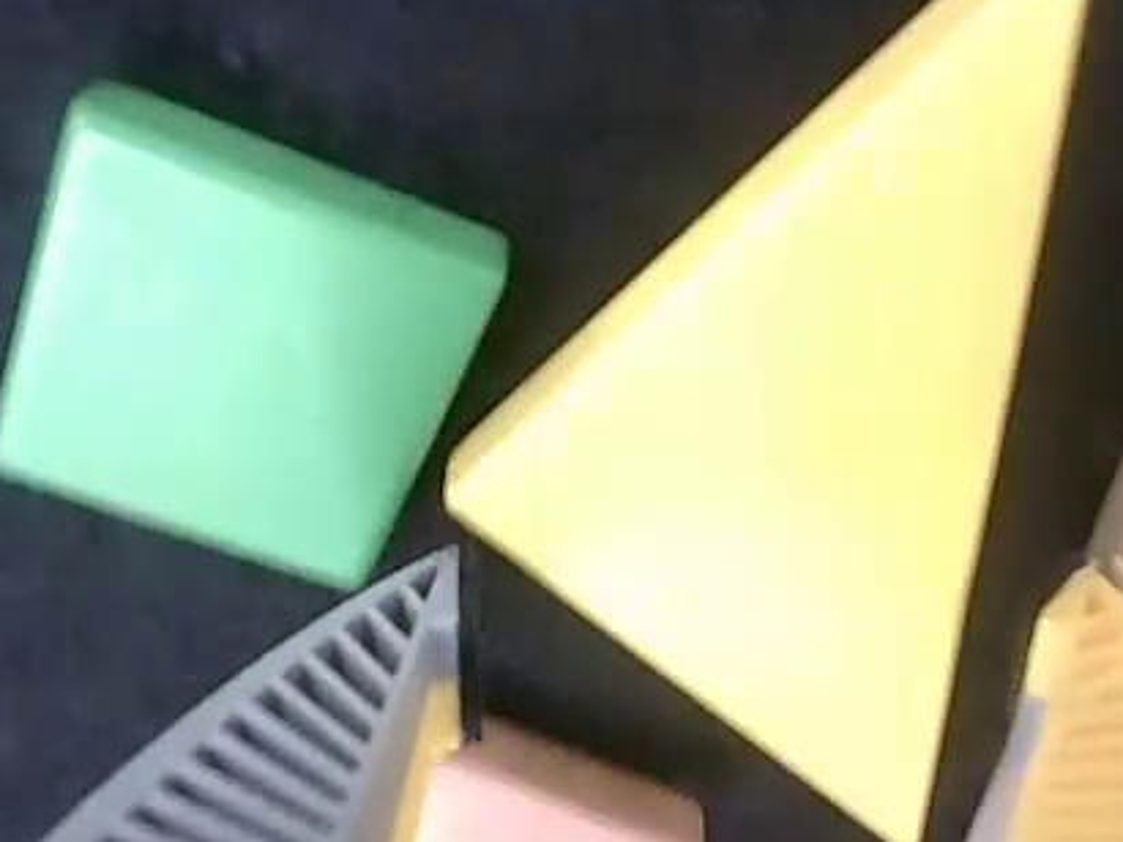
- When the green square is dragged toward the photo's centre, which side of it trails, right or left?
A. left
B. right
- A. left
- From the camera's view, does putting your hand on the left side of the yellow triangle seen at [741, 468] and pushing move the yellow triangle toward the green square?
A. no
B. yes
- A. no
